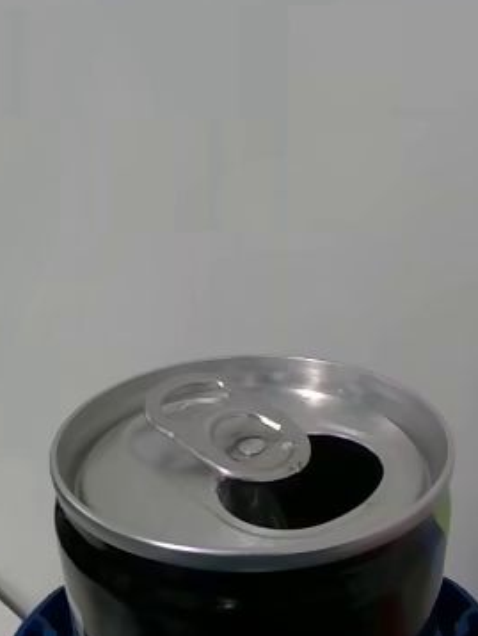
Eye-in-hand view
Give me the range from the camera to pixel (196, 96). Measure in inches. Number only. 8.9
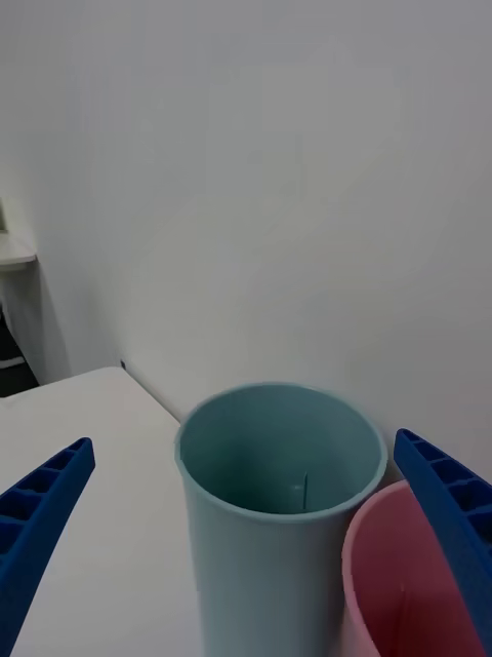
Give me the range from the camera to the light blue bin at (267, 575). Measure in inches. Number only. 10.7
